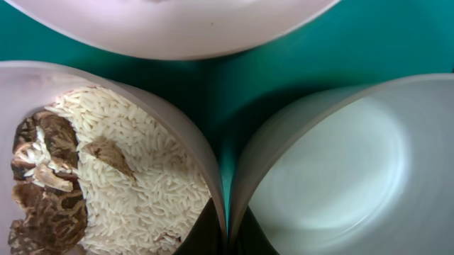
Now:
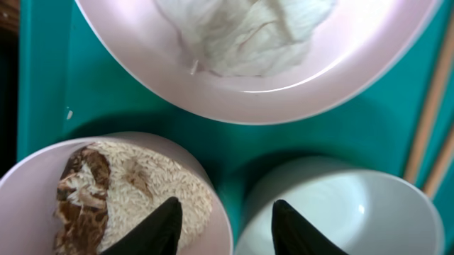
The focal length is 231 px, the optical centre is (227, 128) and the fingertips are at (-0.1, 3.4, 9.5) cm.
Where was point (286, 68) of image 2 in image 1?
out of view
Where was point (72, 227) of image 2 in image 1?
[31, 214]
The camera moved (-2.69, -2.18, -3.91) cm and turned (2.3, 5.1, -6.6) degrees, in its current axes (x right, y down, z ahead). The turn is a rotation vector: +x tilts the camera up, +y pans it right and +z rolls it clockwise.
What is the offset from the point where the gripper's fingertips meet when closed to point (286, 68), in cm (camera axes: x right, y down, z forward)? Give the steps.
In image 1: out of view, so can't triangulate
Depth ≈ 13.4 cm
Right of the camera = (x - centre x) × depth / focal length = (286 - 227) × 13.4 / 231 = 3.4 cm
Down from the camera = (y - centre y) × depth / focal length = (68 - 128) × 13.4 / 231 = -3.5 cm
Offset = (right, down, depth) - fingertips = (3.4, -3.5, 13.4) - (-0.1, 3.4, 9.5) = (3.5, -6.9, 3.9) cm
If I closed now, would that point be between the fingertips? no
